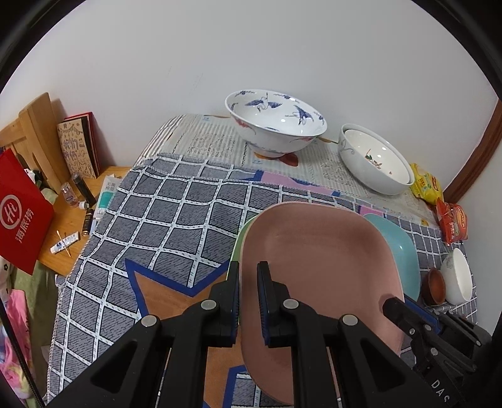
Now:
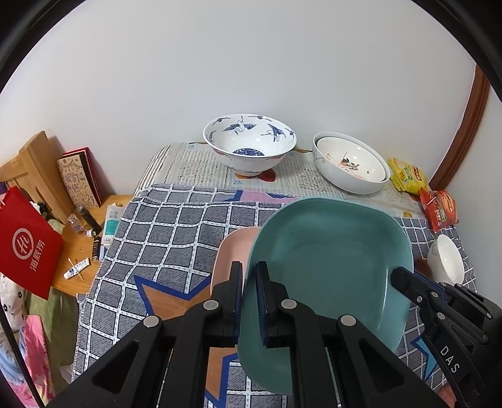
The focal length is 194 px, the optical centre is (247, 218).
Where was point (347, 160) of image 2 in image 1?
[370, 157]
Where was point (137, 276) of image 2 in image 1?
[129, 261]
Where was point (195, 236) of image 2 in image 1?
[206, 217]
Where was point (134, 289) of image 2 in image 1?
[124, 276]
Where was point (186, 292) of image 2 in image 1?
[189, 286]
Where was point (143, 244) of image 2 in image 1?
[140, 220]
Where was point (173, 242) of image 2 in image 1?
[178, 222]
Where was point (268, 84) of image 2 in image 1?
[300, 64]
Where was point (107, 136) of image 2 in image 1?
[114, 101]
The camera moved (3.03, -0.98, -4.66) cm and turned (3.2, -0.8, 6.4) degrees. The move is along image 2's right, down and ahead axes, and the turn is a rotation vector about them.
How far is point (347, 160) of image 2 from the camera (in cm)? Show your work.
Match in image 1: (370, 157)
Lens distortion: too large to triangulate
Depth ≈ 43.7 cm
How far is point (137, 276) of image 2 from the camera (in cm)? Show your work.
Match in image 1: (129, 261)
Lens distortion: too large to triangulate
Depth ≈ 21.5 cm
